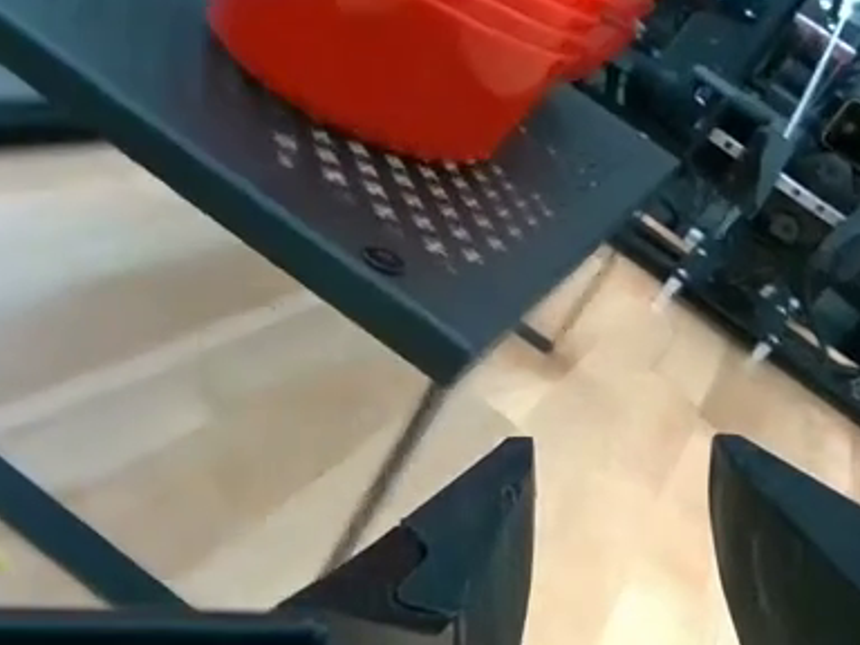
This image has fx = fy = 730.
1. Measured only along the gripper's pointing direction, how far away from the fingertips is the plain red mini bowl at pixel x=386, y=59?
10.9 cm
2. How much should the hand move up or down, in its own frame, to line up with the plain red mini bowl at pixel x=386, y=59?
up: 6.1 cm
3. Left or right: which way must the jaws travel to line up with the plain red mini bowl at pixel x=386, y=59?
left
